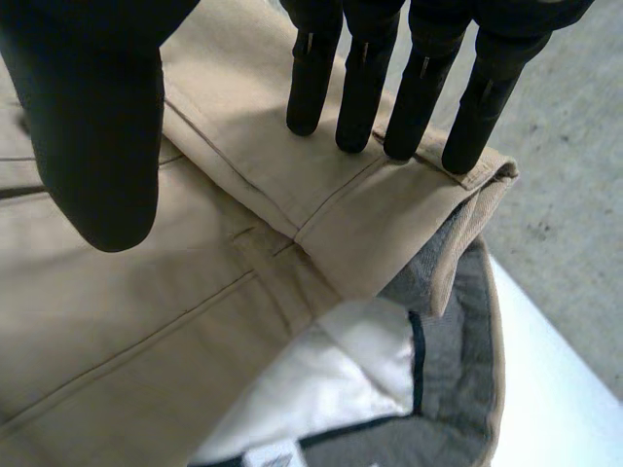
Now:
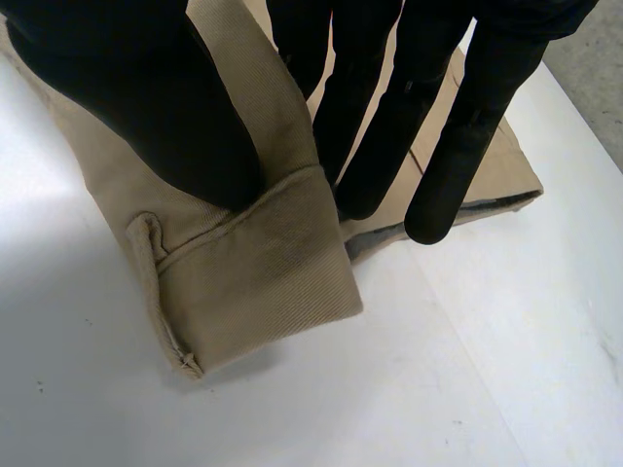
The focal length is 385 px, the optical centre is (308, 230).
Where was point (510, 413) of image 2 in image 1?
out of view
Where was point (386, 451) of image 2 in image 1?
out of view
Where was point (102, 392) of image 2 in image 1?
out of view
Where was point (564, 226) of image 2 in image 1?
[503, 430]
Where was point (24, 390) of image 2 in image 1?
out of view
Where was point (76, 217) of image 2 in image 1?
out of view
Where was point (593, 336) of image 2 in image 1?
out of view
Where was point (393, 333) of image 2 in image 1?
out of view
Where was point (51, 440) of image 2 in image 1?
out of view
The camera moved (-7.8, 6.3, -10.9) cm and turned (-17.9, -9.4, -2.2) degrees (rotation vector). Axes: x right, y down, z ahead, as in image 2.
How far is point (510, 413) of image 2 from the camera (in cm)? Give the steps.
Match in image 1: out of view, so can't triangulate
Depth by eye ≈ 22.0 cm
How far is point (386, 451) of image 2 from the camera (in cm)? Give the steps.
Match in image 1: out of view, so can't triangulate
Depth by eye ≈ 16.7 cm
